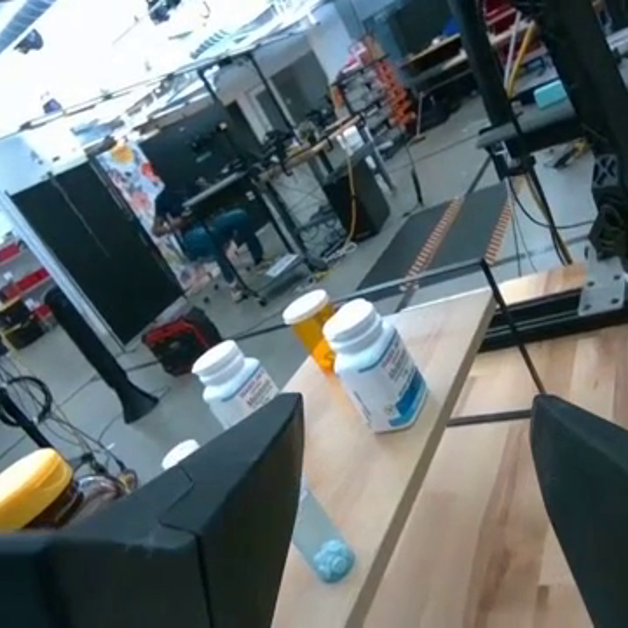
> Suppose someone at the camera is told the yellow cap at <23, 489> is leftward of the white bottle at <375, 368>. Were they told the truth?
yes
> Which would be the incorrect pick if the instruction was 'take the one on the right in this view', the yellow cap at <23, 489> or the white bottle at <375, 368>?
the yellow cap
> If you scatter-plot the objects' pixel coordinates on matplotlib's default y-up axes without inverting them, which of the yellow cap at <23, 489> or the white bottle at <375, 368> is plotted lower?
the white bottle
